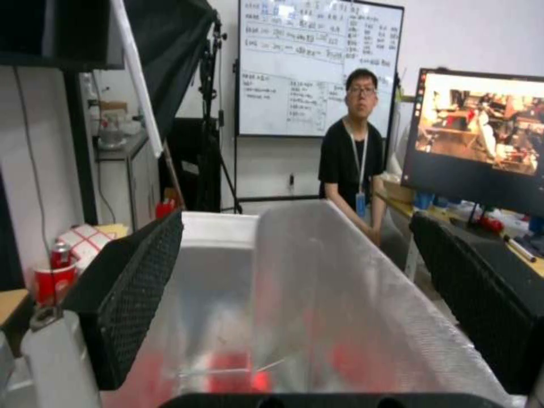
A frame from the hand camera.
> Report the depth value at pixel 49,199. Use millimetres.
Close to 905 millimetres.
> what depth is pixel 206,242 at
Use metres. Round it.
About 0.32 metres from the camera.
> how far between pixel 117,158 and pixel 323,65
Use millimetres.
It comes to 1726 millimetres.
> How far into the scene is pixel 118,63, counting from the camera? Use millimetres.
Approximately 1107 millimetres.
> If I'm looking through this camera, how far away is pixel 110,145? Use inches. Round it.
Its depth is about 60 inches.
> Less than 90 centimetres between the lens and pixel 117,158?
No.
